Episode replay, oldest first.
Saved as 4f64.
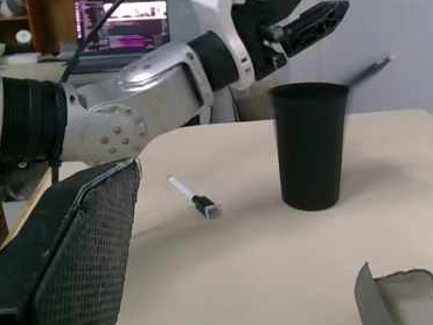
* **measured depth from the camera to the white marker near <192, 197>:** 19.2 inches.
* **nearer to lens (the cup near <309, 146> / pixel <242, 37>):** Pixel <242, 37>.
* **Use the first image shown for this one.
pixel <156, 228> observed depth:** 17.5 inches.
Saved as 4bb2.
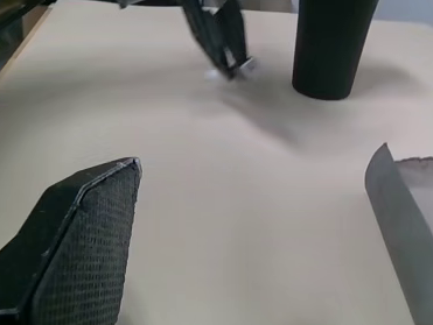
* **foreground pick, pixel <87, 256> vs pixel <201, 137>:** Pixel <87, 256>.
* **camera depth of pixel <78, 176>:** 3.3 inches.
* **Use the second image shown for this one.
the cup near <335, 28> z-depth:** 15.2 inches.
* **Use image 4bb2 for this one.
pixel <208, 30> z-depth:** 14.0 inches.
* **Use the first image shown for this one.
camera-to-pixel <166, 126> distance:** 14.5 inches.
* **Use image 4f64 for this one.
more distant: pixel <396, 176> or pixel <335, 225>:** Pixel <396, 176>.
